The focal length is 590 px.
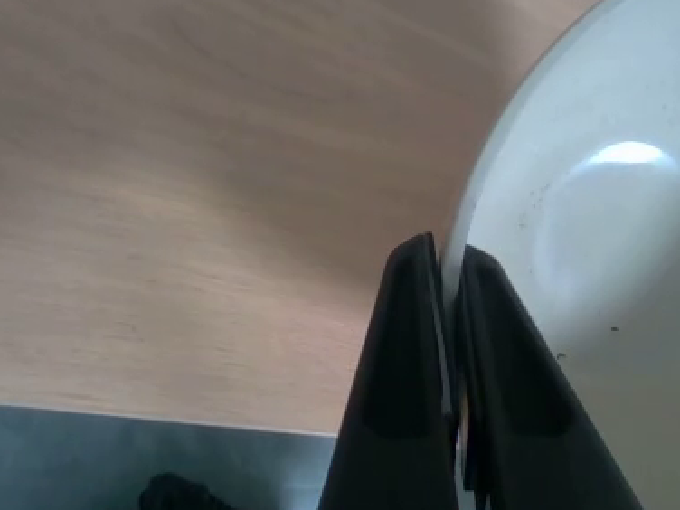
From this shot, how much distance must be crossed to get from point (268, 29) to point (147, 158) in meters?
0.053

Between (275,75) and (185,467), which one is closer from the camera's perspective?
(275,75)

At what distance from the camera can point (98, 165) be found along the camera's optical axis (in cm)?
15.1

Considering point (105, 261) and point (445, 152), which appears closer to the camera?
point (105, 261)

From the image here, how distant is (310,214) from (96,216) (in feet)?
0.185

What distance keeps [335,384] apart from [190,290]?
49 mm

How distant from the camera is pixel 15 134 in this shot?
0.471 feet

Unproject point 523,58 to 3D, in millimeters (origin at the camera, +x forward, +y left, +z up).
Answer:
(223, -71, 75)

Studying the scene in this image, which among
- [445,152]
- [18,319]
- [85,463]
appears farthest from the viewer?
[85,463]

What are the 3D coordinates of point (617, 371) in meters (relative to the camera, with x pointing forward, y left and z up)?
(0.156, -0.078, -0.033)

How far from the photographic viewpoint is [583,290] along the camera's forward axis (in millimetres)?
158

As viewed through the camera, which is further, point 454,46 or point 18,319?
point 454,46

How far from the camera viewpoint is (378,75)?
19.1 cm

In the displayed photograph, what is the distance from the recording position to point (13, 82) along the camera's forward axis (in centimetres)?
14.5

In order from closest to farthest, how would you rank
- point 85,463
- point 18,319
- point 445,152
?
point 18,319, point 445,152, point 85,463

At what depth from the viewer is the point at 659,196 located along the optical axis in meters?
0.157

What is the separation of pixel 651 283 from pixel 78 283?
15.1 cm

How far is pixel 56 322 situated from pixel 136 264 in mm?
22

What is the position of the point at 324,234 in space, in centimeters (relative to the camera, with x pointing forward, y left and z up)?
(17.6, 0.4, 0.6)

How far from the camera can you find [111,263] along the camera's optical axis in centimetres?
14.9

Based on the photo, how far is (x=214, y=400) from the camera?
0.156 metres

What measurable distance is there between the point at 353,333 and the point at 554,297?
6.0 cm

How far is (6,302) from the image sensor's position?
13.8 cm
